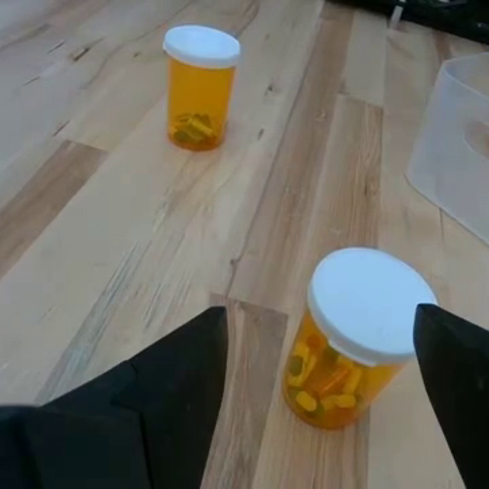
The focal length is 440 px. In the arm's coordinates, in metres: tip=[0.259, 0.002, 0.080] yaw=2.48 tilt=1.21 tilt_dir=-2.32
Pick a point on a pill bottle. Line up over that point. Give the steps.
Pill bottle: pixel (353, 348)
Going straight down, the gripper lands at: (256, 473)
Offset right in the picture: about 0.019 m
Offset up in the picture: about 0.016 m
Picture right, in the arm's axes = (cos(yaw), sin(yaw)) = (cos(2.48), sin(2.48)) = (-0.789, 0.614)
Picture up, in the arm's axes = (-sin(yaw), cos(yaw)) = (-0.614, -0.789)
Move = offset right * picture right + offset up * picture up = 0.019 * (-0.789, 0.614) + 0.016 * (-0.614, -0.789) = (-0.025, -0.001) m
New position = tip + move = (0.259, 0.002) + (-0.025, -0.001) = (0.234, 0.001) m
Length of the move = sqrt((-0.025)^2 + (-0.001)^2) = 0.025 m
Lined up to begin with (within 0.02 m)? 0.025 >= 0.02, so no
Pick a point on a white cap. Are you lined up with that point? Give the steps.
White cap: pixel (368, 290)
Going straight down, the gripper lands at: (256, 473)
Offset right in the picture: about 0.025 m
Offset up in the picture: about 0.038 m
Picture right, in the arm's axes = (cos(yaw), sin(yaw)) = (cos(2.48), sin(2.48)) = (-0.789, 0.614)
Picture up, in the arm's axes = (-sin(yaw), cos(yaw)) = (-0.614, -0.789)
Move = offset right * picture right + offset up * picture up = 0.025 * (-0.789, 0.614) + 0.038 * (-0.614, -0.789) = (-0.043, -0.015) m
New position = tip + move = (0.259, 0.002) + (-0.043, -0.015) = (0.216, -0.013) m
Length of the move = sqrt((-0.043)^2 + (-0.015)^2) = 0.046 m
Lined up (within 0.02 m)? 0.046 >= 0.02, so no
